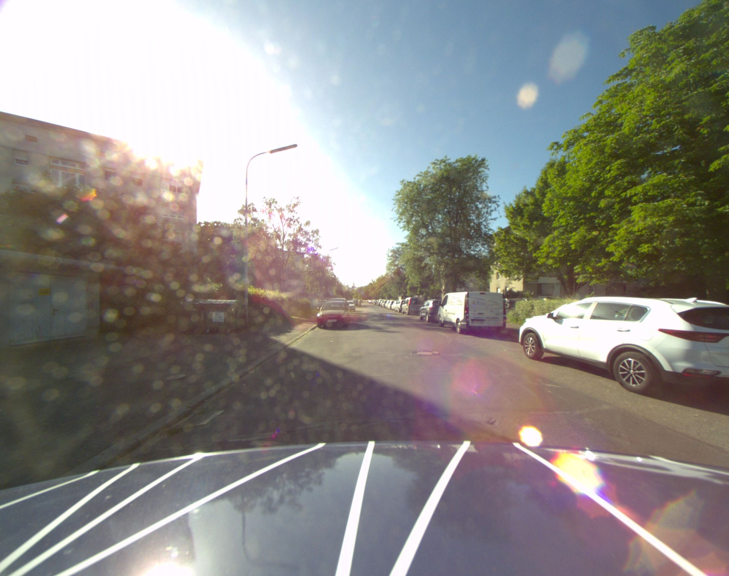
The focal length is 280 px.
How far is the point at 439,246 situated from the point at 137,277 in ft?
97.4

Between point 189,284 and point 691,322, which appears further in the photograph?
point 189,284

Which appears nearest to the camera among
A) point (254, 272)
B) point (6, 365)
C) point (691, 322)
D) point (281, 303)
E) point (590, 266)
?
point (691, 322)

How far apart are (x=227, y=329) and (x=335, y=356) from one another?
588 cm

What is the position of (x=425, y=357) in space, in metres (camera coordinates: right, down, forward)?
(1.76, 2.00, 7.98)

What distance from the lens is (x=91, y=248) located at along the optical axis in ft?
37.6

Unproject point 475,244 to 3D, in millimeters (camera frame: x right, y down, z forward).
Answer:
(14159, -5419, 35555)

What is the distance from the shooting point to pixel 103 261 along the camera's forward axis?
11800mm

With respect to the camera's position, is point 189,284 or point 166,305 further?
point 189,284

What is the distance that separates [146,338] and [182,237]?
22423 mm

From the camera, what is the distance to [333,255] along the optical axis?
4360 cm

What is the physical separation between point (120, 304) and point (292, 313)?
13.8 meters

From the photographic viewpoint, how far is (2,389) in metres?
5.30

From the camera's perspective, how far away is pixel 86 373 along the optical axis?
633 cm

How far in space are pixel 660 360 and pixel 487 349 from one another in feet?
17.6

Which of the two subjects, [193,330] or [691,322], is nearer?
[691,322]

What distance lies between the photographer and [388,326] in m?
17.6

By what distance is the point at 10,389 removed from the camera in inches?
208

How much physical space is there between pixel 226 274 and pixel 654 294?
180ft

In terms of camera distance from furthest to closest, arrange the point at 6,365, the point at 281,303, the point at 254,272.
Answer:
1. the point at 254,272
2. the point at 281,303
3. the point at 6,365

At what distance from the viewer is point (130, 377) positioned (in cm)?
601

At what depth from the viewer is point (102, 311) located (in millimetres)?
11901

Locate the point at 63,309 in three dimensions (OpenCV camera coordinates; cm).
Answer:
(-1078, 80, 1041)
